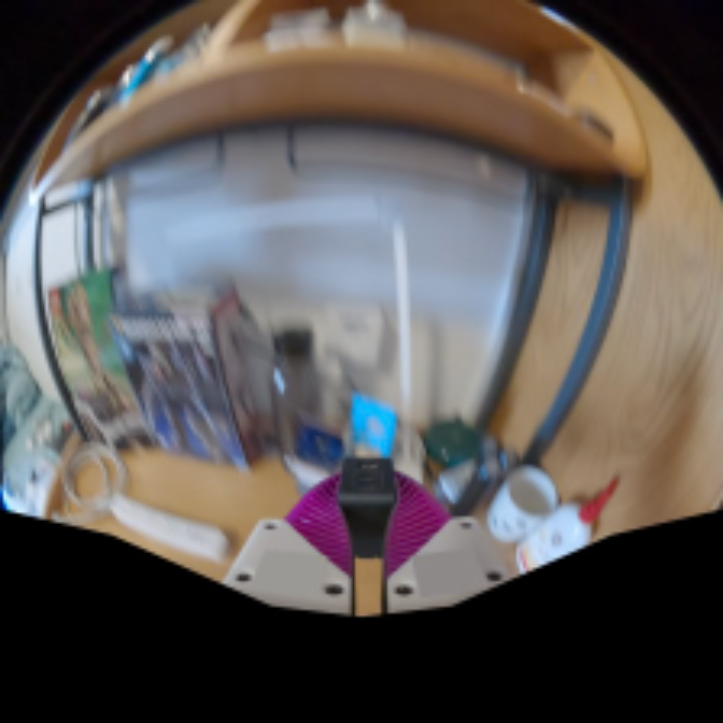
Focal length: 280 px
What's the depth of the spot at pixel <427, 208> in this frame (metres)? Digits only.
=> 0.393
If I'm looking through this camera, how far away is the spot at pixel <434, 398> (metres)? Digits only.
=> 0.584
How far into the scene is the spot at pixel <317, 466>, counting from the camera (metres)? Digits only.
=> 0.346
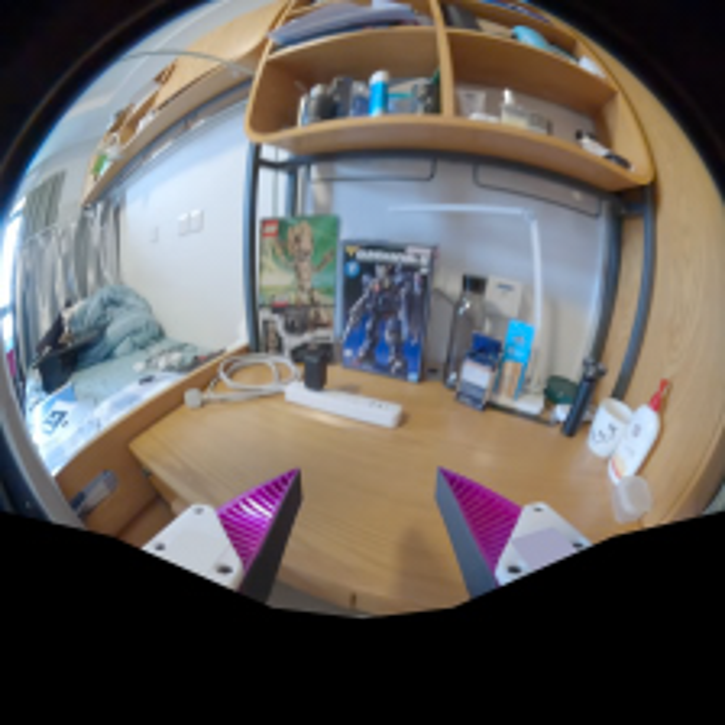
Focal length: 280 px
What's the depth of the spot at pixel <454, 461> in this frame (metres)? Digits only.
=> 0.408
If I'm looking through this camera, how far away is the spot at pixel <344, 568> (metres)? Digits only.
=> 0.247
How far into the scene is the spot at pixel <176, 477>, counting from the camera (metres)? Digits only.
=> 0.330
